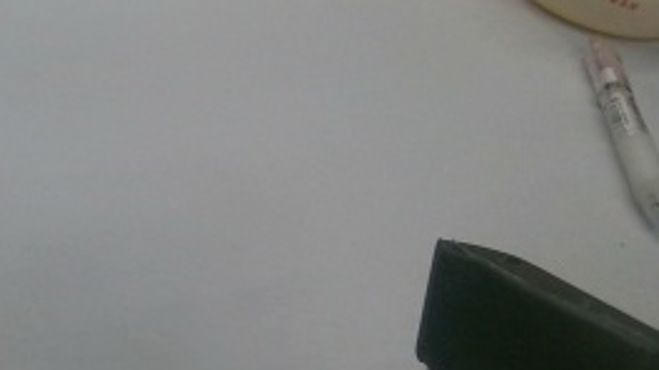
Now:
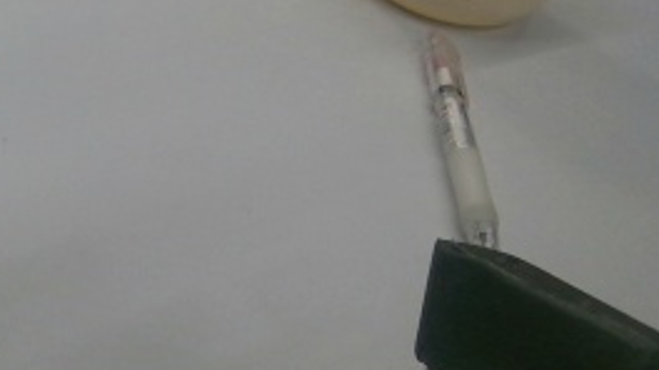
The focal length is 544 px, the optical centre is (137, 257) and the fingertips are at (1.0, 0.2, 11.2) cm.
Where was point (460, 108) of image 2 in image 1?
[629, 101]
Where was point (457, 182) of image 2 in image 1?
[628, 162]
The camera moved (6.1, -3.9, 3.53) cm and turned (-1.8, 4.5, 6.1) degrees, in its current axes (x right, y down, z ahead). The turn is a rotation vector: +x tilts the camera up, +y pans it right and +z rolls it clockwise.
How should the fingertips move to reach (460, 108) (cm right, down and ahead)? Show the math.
Same point in image 1: (629, 101)
Lens distortion: small
Corrected for the turn = (629, 101) rotated by (1.8, -4.5, -6.1) degrees = (542, 46)
Shift in x = 542 - 460 = 82 px
Pixels from centre = 542 - 137 = 405 px
Depth = (focal length * move right - pixels from centre * move ahead) / shift = (544 * 6.1 - 405 * 3.53) / 82 = (3318.4 - 1429.65) / 82 = 1888.75 / 82 = 23.0 cm
Right of the camera: about 13.8 cm
Down from the camera: about -6.4 cm
From the fingertips = (right, down, depth) - fingertips = (13.8, -6.4, 23.0) - (1.0, 0.2, 11.2) = (12.8, -6.6, 11.8) cm
Between the fingers? no
